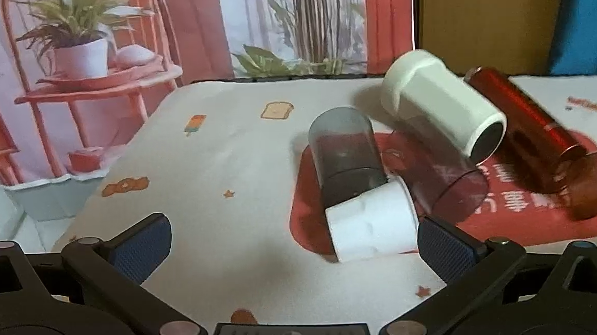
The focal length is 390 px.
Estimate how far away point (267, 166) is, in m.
0.423
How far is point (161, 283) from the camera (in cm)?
30.1
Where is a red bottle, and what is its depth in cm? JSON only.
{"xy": [538, 140], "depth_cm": 33.3}
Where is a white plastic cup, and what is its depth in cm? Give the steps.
Pixel: (375, 224)
Edge pixels: (330, 233), (415, 210)
Apparent span = √((415 − 330)² + (233 − 210)²) = 88 px
Real span ≈ 6.7 cm
Depth = focal length × real span / apparent span = 390 × 6.7 / 88 = 29.7 cm
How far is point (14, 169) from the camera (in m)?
0.876
